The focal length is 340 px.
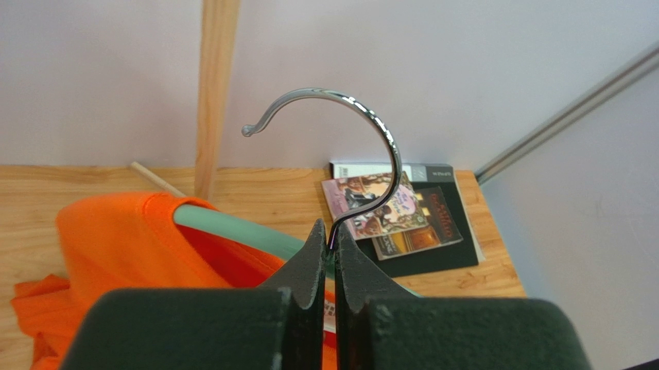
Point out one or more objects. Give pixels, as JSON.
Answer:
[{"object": "hanger", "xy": [236, 228]}]

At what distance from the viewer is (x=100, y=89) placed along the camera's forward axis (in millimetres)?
410

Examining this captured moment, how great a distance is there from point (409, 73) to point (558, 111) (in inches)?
16.12

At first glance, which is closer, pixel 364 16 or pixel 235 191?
pixel 364 16

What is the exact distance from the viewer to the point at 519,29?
46.3 centimetres

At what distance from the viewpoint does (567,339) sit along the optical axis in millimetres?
31

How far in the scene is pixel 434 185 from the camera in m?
0.77

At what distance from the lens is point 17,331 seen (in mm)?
410

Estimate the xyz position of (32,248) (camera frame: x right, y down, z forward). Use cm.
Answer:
(-41.6, 8.3, 45.5)

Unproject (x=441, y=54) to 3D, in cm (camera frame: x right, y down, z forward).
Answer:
(15.5, -19.3, 47.8)

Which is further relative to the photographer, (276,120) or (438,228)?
(438,228)

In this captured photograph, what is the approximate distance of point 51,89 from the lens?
396mm

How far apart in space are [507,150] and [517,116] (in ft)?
0.48

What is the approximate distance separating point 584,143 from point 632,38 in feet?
0.69

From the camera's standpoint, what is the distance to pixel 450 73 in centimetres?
51.8

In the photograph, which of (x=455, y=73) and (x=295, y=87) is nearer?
(x=295, y=87)

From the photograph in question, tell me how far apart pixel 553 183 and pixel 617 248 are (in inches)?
6.91

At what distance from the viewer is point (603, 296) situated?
65.3 cm
